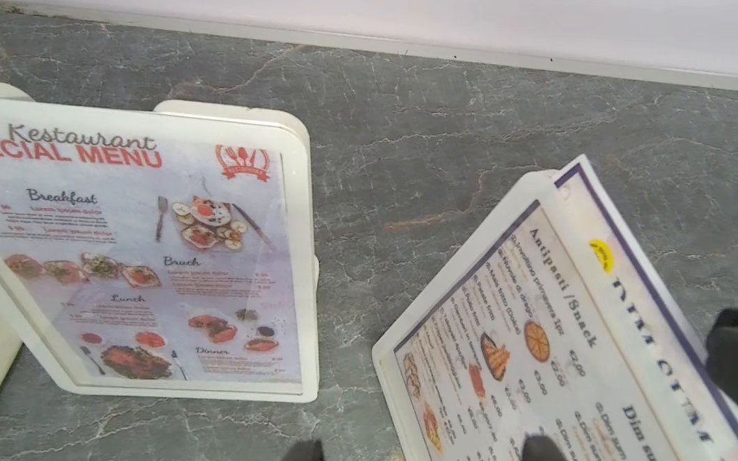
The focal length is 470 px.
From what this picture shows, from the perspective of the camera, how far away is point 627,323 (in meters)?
0.149

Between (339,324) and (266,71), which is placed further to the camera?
(266,71)

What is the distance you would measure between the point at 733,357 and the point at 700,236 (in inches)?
14.57

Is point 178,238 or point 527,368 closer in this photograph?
point 527,368

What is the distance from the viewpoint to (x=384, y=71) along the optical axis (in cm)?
48.3

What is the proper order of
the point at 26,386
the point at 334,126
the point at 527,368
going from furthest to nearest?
the point at 334,126 > the point at 26,386 > the point at 527,368

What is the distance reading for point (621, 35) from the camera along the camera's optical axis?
49.1cm

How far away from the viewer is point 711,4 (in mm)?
454

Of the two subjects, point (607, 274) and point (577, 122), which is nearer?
point (607, 274)

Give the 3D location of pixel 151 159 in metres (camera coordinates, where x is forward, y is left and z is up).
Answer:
(0.197, 0.086, 0.028)

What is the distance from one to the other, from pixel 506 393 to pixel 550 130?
329 mm

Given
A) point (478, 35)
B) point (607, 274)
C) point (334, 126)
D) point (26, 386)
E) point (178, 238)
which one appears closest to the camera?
point (607, 274)

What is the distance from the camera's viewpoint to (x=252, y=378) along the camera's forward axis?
12.71 inches

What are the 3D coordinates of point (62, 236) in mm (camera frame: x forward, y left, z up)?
(233, 141, -1)

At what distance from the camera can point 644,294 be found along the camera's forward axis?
5.64 inches

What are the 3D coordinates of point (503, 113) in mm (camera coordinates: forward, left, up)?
(468, -142, 114)

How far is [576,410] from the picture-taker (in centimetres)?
17.0

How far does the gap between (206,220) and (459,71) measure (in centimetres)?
35.5

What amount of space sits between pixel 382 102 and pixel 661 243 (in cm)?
29.3

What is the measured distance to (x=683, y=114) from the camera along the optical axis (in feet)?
1.582

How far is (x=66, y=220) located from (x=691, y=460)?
259mm

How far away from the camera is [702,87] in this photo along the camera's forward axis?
1.650 feet

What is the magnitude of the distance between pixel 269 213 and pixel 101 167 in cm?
6.8
